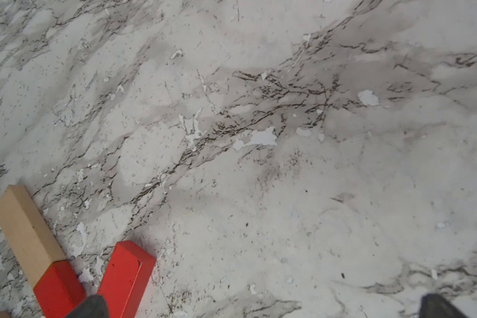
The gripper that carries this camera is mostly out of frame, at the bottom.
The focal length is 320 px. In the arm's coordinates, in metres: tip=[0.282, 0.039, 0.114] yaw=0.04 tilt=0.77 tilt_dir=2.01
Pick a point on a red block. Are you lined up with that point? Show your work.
Red block: at (131, 263)
Going straight down, the gripper lands at: (319, 264)
Offset right in the image ≈ -0.131 m
Offset up in the image ≈ -0.005 m
Image right, in the arm's axes = (cos(yaw), sin(yaw)) = (cos(0.04), sin(0.04)) = (0.999, 0.040)
Image up, in the arm's axes = (-sin(yaw), cos(yaw)) = (-0.040, 0.999)
Move = offset right × image right + offset up × image up = -0.131 × (0.999, 0.040) + (-0.005) × (-0.040, 0.999) = (-0.131, -0.010) m
New position = tip + move = (0.282, 0.039) + (-0.131, -0.010) = (0.151, 0.029) m
Length of the move = √((-0.131)² + (-0.010)²) = 0.131 m
Lined up (within 0.02 m)? 0.131 ≥ 0.02, so no
